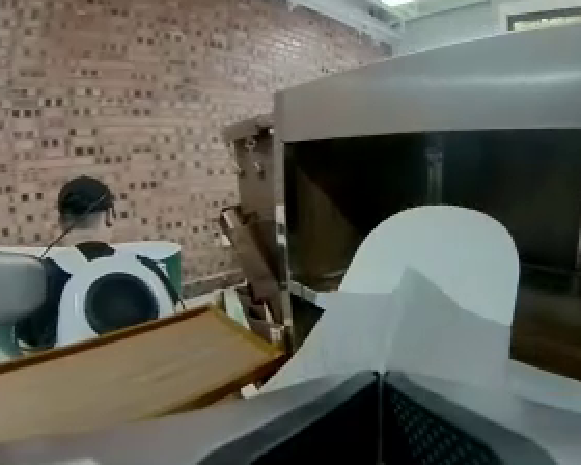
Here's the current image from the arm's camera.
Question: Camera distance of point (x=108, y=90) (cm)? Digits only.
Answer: 190.9

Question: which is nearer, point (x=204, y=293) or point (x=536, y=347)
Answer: point (x=536, y=347)

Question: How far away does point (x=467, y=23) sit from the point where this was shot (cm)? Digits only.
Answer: 257.6

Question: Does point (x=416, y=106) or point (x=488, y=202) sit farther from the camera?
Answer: point (x=488, y=202)

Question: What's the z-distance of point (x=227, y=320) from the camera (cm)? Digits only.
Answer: 66.9

